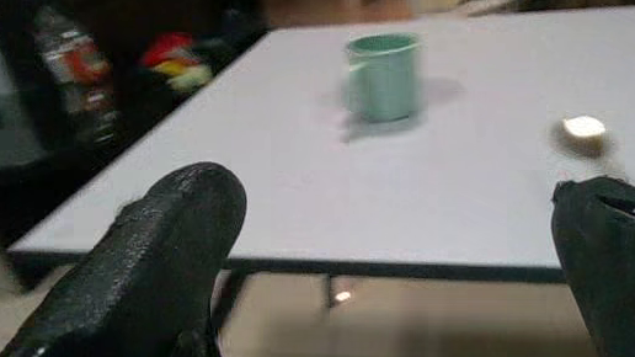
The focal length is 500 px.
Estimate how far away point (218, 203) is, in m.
0.090
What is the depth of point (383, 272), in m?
0.332
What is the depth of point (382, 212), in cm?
38.4
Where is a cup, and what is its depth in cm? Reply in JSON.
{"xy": [383, 85], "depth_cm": 48.6}
